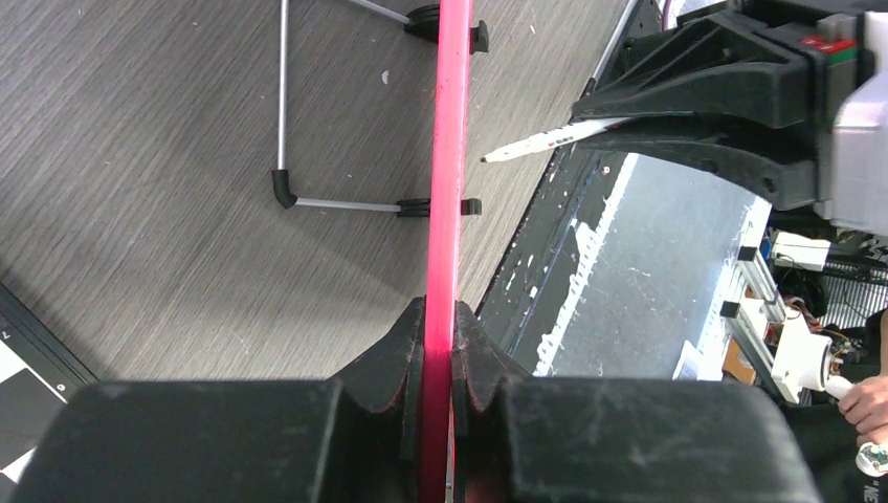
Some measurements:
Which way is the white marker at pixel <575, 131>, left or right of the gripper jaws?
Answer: right
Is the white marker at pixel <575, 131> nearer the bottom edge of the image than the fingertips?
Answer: no
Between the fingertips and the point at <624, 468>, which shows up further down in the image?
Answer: the point at <624, 468>
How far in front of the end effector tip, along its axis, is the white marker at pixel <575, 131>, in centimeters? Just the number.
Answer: 13.3
